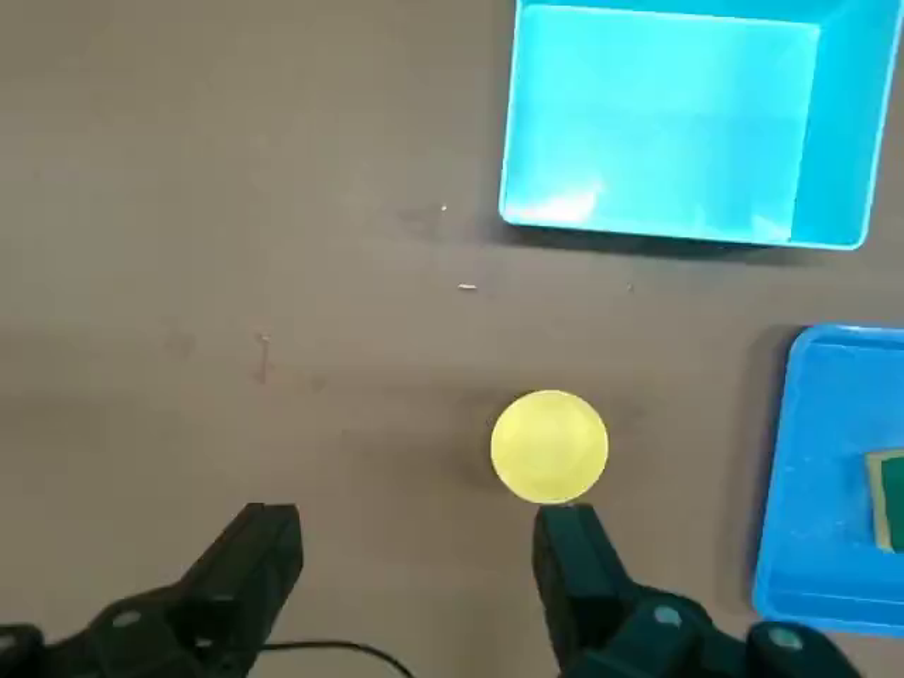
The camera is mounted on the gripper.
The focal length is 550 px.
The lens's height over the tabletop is 58.7 cm.
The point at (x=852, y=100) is 6.2 cm above the tabletop.
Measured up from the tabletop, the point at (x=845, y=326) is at 2.0 cm.
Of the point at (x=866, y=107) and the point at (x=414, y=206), the point at (x=866, y=107) is higher.
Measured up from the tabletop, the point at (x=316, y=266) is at 0.0 cm.
